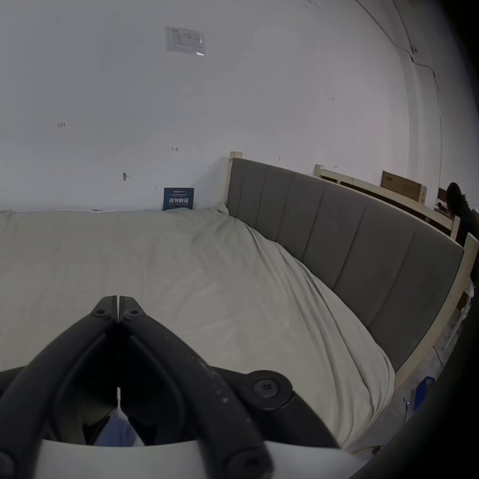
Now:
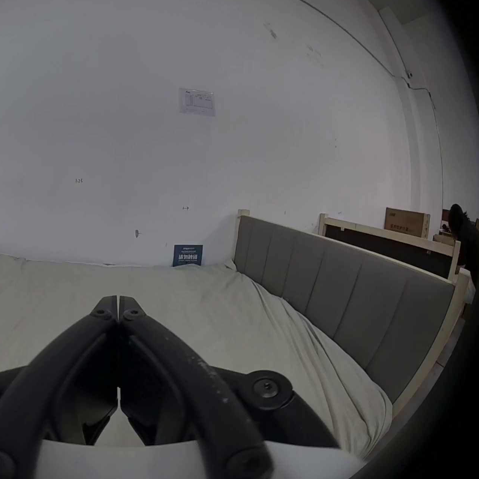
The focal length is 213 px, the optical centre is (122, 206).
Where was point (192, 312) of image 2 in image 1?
[182, 253]
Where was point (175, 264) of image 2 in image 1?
[165, 208]
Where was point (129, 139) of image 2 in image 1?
[113, 80]
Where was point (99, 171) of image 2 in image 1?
[83, 113]
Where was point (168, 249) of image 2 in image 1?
[158, 192]
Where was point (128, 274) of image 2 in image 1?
[116, 218]
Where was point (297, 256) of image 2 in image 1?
[293, 199]
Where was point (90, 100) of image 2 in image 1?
[70, 42]
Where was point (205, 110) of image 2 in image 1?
[194, 50]
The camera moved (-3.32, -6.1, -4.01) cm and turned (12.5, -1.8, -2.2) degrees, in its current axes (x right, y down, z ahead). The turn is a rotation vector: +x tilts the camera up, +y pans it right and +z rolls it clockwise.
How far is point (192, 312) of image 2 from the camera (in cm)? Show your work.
Match in image 1: (182, 253)
Lens distortion: too large to triangulate
Estimated depth ≈ 66.0 cm
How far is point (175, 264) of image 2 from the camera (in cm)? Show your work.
Match in image 1: (165, 208)
Lens distortion: small
Without the rotation = (165, 208) rotated by (-12.5, 1.8, 2.2) degrees = (172, 257)
Disparity in y = 257 - 264 = -7 px, too small to triangulate
Estimated depth ≈ 120.2 cm
